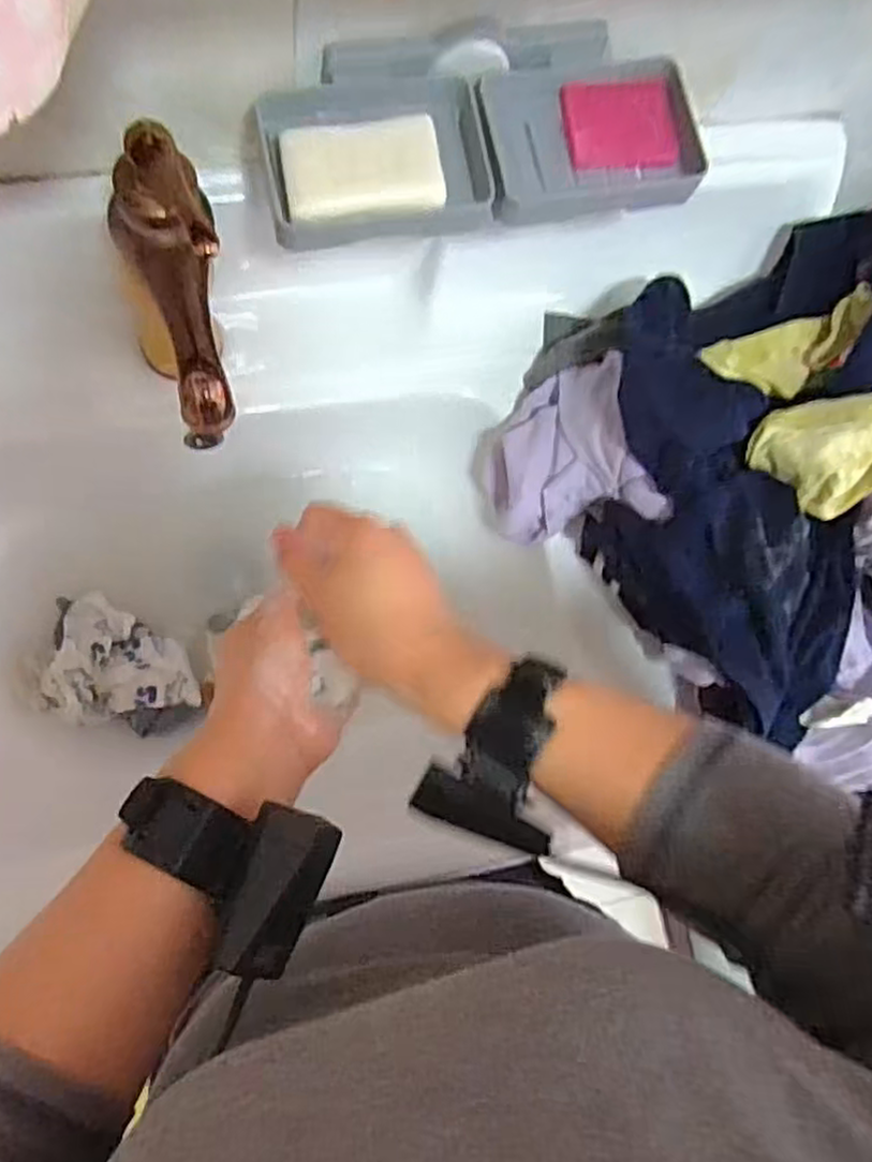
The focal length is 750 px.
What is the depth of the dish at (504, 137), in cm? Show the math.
Edge pixels: (258, 155), (692, 108)
Real span: about 26.1 cm
Apparent span = sqrt((692 - 258)^2 + (155 - 108)^2) = 437 px
Depth = focal length * real span / apparent span = 750 * 26.1 / 437 = 44.8 cm
